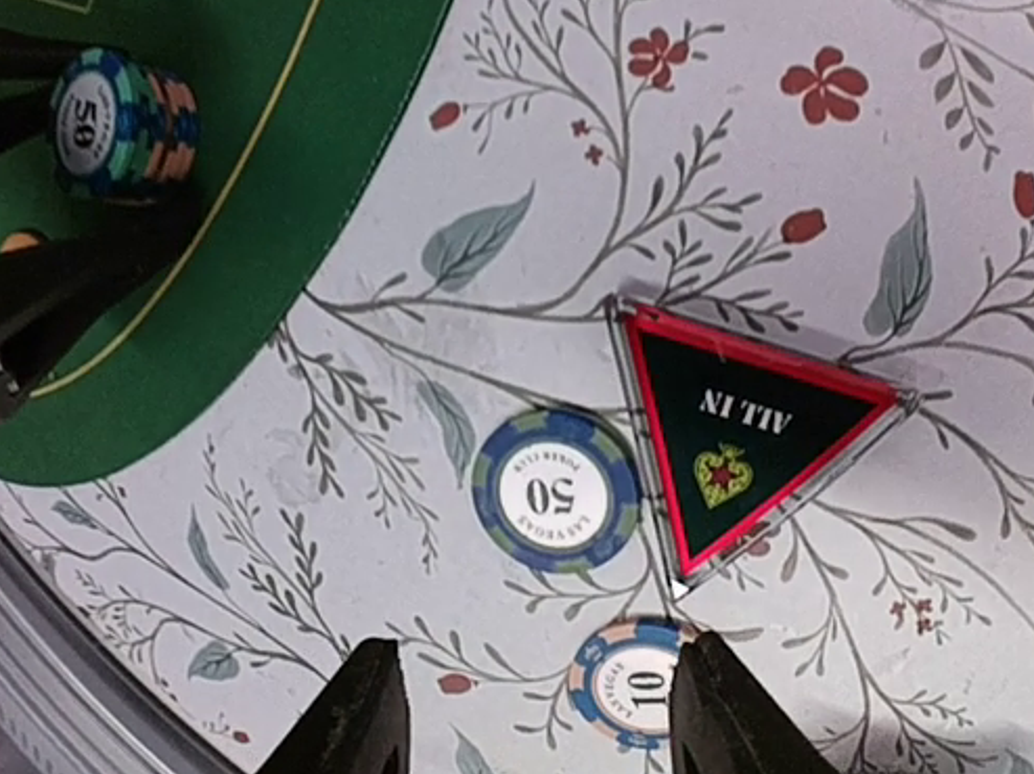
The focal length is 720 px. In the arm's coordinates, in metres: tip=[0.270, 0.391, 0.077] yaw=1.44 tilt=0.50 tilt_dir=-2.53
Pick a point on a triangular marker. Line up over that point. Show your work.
Triangular marker: pixel (756, 423)
Spot straight below the gripper: (633, 517)
Gap right in the image: about 0.026 m
Gap up in the image: about 0.024 m
Image right, in the arm's axes = (cos(yaw), sin(yaw)) = (cos(1.44), sin(1.44)) = (0.130, 0.991)
Image up, in the arm's axes = (-sin(yaw), cos(yaw)) = (-0.991, 0.130)
Move = gap right * image right + gap up * image up = 0.026 * (0.130, 0.991) + 0.024 * (-0.991, 0.130) = (-0.020, 0.029) m
Goal = tip + move = (0.270, 0.391) + (-0.020, 0.029) = (0.250, 0.420) m
Length of the move = sqrt((-0.020)^2 + 0.029^2) = 0.035 m
Lined up before moving (within 0.02 m)? 0.035 >= 0.02, so no
